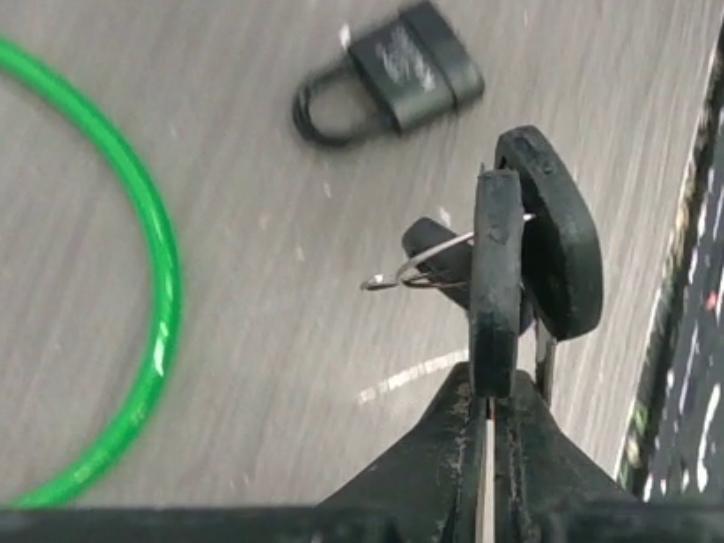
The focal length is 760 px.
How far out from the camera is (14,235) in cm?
37.1

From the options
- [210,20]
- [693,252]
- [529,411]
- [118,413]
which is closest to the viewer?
[529,411]

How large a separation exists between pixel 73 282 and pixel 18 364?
4.1cm

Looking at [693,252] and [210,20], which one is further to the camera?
[210,20]

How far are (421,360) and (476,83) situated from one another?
13.5cm

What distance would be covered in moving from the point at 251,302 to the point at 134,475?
0.09m

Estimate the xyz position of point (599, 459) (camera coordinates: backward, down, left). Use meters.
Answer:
(-0.344, 0.089, -0.112)

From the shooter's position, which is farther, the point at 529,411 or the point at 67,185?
the point at 67,185

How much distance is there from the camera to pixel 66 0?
1.319 ft

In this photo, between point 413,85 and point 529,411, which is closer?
point 529,411

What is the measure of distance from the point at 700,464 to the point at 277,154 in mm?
254

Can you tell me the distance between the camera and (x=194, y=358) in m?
0.36

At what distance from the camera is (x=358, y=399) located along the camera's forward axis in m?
0.35

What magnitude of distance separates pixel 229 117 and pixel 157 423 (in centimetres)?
14.8

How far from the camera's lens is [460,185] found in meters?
0.38

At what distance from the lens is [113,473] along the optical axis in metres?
0.34

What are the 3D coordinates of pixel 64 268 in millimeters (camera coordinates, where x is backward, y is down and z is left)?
(-367, -1, 131)

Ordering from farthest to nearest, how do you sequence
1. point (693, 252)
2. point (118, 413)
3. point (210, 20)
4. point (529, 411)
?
point (210, 20), point (693, 252), point (118, 413), point (529, 411)

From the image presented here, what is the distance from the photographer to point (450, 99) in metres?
0.37

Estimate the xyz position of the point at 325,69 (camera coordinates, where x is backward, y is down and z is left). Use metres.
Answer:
(-0.385, -0.099, 0.017)

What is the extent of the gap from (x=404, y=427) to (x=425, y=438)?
250 mm

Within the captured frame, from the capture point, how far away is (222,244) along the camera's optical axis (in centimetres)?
37.1

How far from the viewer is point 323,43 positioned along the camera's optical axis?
398mm
